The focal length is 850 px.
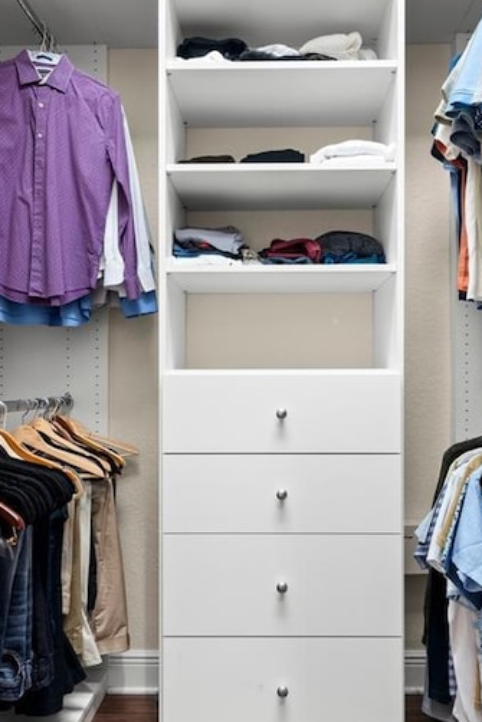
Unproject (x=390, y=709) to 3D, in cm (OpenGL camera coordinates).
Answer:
(39, -91, -217)

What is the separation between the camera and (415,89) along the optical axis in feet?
8.92

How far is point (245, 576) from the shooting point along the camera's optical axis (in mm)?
2226

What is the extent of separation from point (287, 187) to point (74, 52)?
2.98 feet

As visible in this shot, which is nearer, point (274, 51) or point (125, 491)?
point (274, 51)

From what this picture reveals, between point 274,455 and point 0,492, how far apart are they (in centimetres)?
74

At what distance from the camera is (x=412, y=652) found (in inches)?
105

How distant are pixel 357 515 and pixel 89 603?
0.83 m

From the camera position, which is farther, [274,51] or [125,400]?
[125,400]

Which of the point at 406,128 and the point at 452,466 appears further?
the point at 406,128

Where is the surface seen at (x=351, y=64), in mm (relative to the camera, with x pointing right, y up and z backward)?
(291, 777, -2241)

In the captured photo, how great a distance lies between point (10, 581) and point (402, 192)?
4.47 feet

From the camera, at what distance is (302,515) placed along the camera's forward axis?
7.30 ft

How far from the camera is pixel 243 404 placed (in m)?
2.23

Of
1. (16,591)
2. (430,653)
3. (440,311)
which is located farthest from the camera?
(440,311)

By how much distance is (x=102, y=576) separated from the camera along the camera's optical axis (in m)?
2.47

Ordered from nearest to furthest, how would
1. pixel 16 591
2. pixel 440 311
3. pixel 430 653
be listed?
pixel 16 591 → pixel 430 653 → pixel 440 311

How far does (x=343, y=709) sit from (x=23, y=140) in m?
1.77

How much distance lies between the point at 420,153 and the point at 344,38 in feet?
1.60

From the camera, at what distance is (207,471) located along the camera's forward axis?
2238 millimetres

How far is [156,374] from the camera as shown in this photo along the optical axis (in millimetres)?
2780

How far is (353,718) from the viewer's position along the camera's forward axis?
7.16 feet

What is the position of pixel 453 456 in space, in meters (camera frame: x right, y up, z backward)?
(0.60, -0.27, -2.35)
